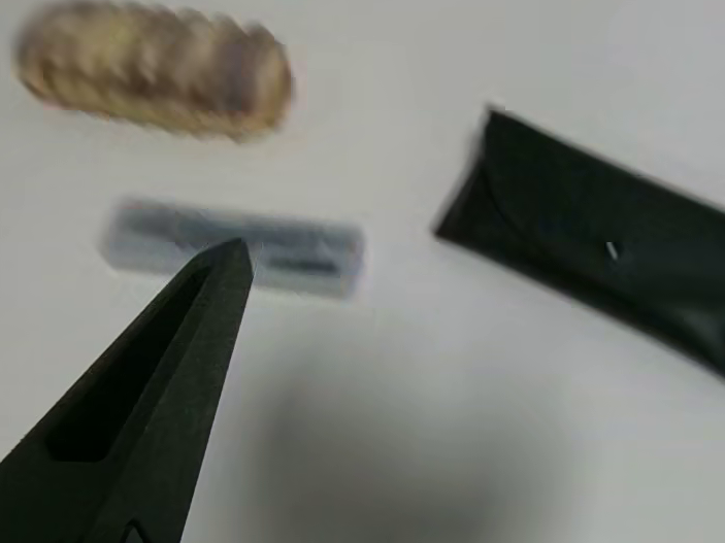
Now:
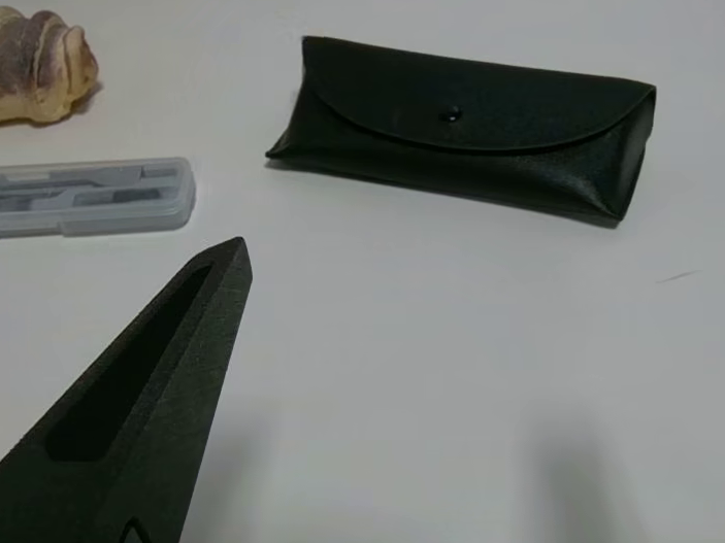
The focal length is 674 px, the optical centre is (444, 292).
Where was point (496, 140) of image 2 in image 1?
[648, 277]
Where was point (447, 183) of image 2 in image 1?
[591, 302]
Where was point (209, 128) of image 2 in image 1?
[385, 169]
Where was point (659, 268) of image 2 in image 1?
out of view
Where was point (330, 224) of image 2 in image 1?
[477, 322]
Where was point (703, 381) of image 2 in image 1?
out of view
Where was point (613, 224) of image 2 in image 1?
out of view
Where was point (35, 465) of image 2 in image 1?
on the gripper
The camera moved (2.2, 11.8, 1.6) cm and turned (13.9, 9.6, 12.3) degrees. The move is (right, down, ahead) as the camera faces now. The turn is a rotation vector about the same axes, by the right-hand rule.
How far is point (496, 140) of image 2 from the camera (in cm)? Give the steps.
Match in image 1: (648, 277)
Lens distortion: small
With the camera's turn undone = (648, 277) rotated by (-13.9, -9.6, -12.3) degrees = (542, 409)
Disparity in y = 409 − 140 = 269 px
Pixels from centre = 409 − 292 = 117 px
Depth = (focal length × move down − pixels from centre × move ahead) ÷ disparity = (674 × 11.8 − 117 × 1.6) ÷ 269 = (7953.2 − 187.2) ÷ 269 = 7766 ÷ 269 = 28.9 cm
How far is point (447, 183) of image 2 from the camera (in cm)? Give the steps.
Match in image 1: (591, 302)
Lens distortion: small
With the camera's turn undone = (591, 302) rotated by (-13.9, -9.6, -12.3) degrees = (495, 446)
Disparity in y = 446 − 183 = 263 px
Pixels from centre = 446 − 292 = 154 px
Depth = (focal length × move down − pixels from centre × move ahead) ÷ disparity = (674 × 11.8 − 154 × 1.6) ÷ 263 = (7953.2 − 246.4) ÷ 263 = 7706.8 ÷ 263 = 29.3 cm
